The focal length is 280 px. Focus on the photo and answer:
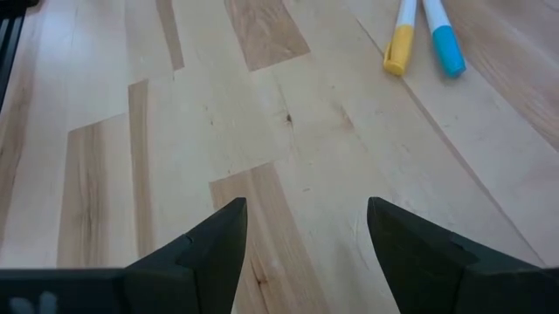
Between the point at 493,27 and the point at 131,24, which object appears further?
the point at 131,24

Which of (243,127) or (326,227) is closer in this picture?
(326,227)

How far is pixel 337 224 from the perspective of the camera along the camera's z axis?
5.54 inches

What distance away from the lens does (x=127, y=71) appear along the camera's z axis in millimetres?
216

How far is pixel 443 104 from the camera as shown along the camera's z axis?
16.8cm

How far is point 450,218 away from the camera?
0.445ft

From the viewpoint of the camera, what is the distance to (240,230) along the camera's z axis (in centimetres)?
9.3

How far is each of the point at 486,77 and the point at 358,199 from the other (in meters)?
0.116

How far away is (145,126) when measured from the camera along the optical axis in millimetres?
187

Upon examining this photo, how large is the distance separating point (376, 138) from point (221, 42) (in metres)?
0.140

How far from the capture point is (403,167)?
15.1 centimetres

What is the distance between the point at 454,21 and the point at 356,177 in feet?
0.475

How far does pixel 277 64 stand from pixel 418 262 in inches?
6.41

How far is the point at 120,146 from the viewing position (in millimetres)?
182

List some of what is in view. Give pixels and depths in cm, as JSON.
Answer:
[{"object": "yellow cap", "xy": [400, 45], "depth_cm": 18.1}, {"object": "blue cap", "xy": [445, 44], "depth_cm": 17.7}]

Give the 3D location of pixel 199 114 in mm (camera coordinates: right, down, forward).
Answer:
(-53, -29, 186)

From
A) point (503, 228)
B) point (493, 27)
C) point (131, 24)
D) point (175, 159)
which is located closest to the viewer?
point (503, 228)

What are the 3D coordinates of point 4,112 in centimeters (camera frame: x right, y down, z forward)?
(-20.7, -3.5, 21.1)
